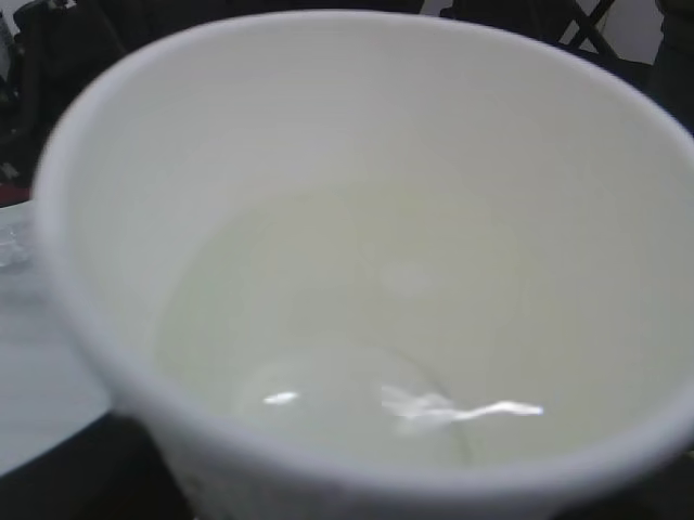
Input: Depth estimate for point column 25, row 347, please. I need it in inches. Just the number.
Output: 10.1
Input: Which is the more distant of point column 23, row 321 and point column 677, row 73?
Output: point column 677, row 73
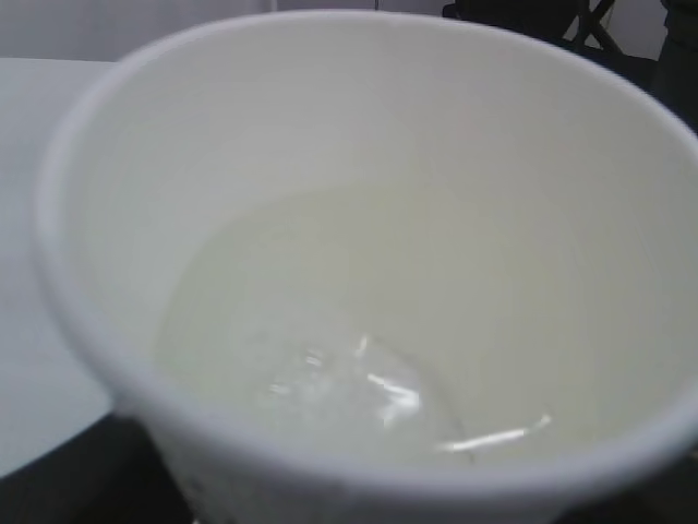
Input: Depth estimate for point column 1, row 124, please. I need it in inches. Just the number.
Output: 17.5
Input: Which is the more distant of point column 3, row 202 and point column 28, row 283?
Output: point column 3, row 202
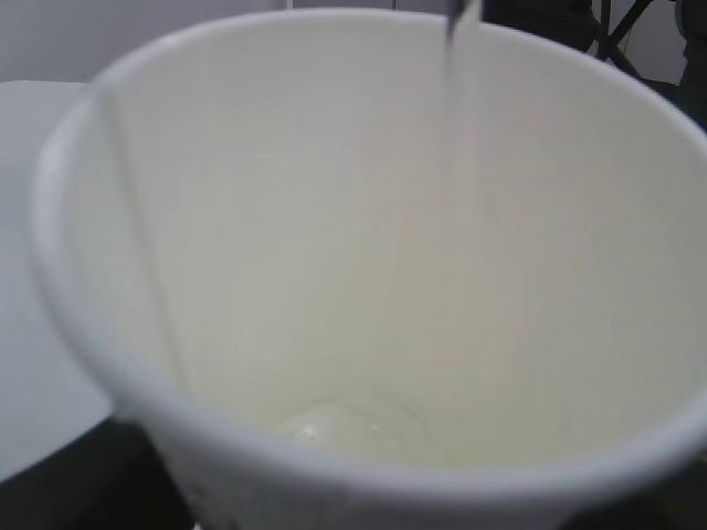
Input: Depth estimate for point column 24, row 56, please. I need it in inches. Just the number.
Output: 24.4
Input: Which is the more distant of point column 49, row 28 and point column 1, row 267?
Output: point column 49, row 28
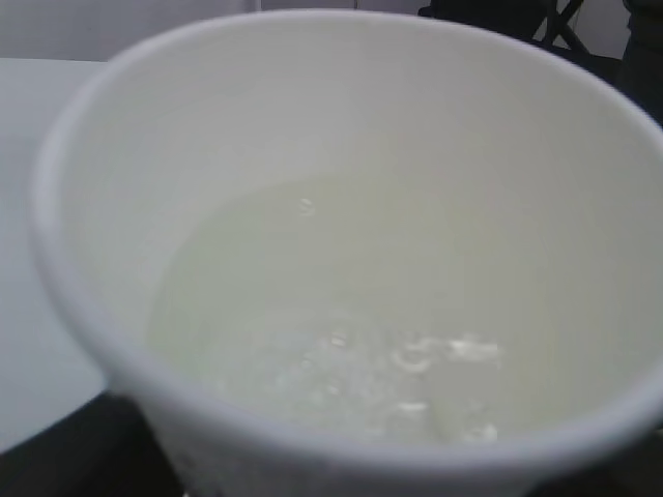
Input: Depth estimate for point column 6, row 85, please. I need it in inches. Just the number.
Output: 20.0
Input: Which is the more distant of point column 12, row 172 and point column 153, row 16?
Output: point column 153, row 16
